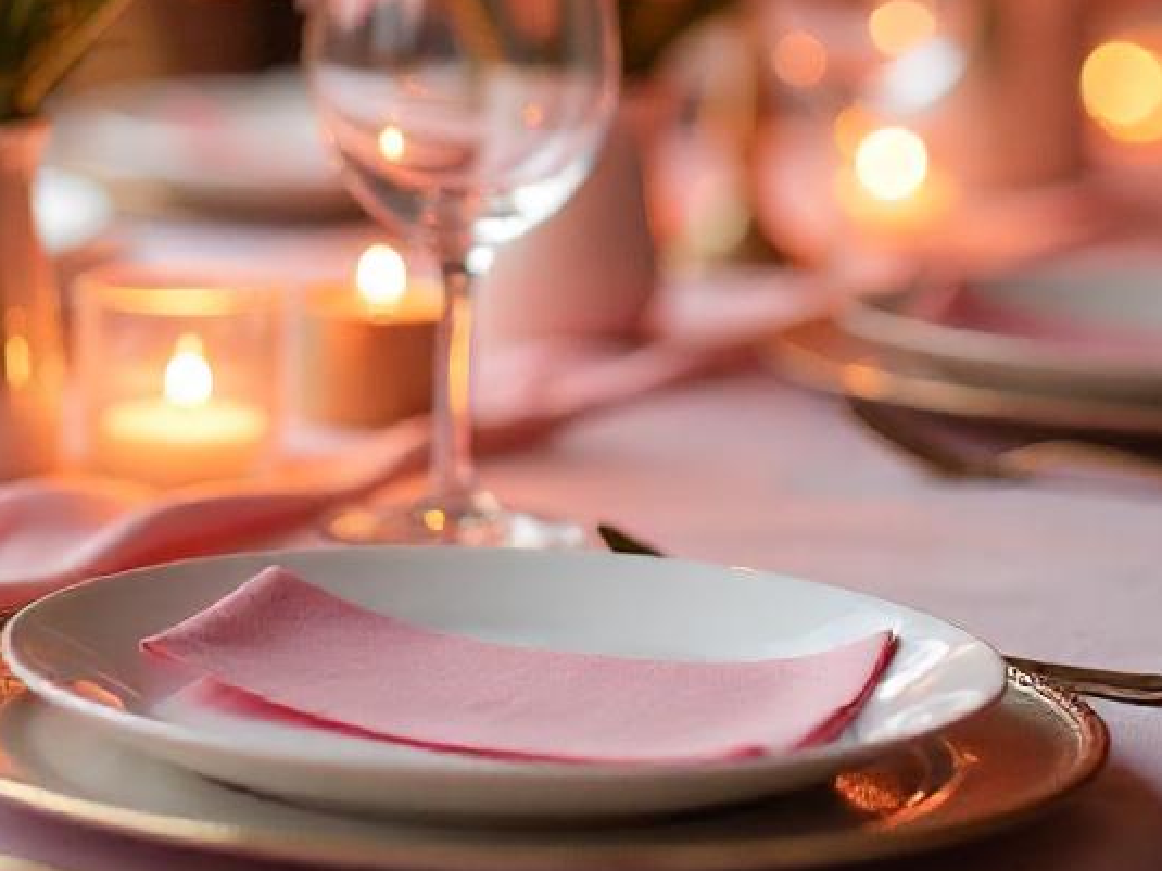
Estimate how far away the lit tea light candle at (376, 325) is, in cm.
125.6
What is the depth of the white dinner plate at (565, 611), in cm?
79.6
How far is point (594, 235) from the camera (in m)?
1.459
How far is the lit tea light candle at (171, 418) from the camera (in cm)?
114.8
